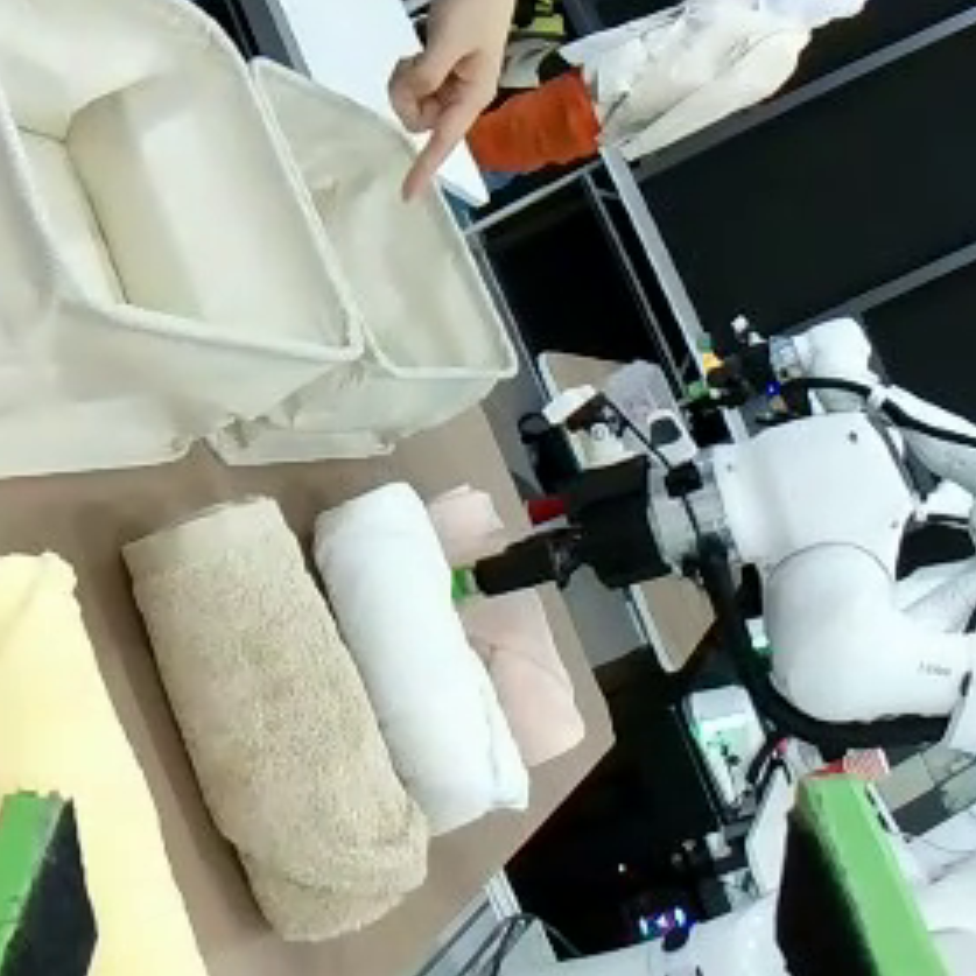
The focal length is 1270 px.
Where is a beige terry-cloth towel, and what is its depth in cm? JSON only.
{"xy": [309, 802], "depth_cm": 55.9}
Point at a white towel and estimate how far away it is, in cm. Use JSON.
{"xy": [379, 557], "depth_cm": 77.7}
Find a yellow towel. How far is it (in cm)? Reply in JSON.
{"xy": [8, 704], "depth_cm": 41.7}
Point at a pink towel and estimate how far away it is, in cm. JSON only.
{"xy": [529, 669], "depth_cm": 105.6}
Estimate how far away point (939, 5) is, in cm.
383.9
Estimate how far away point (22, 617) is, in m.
0.429
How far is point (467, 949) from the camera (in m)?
1.073
